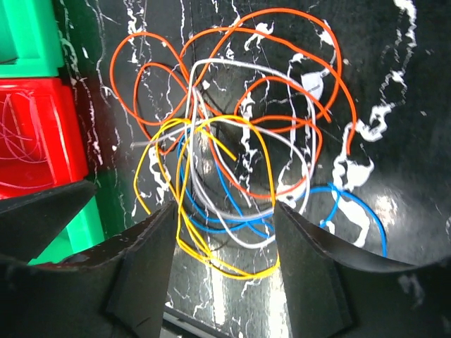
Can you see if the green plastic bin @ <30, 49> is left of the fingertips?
Yes
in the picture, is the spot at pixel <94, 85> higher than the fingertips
Yes
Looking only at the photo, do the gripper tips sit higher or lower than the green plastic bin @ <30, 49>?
Lower
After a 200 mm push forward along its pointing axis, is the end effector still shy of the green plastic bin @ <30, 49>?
No
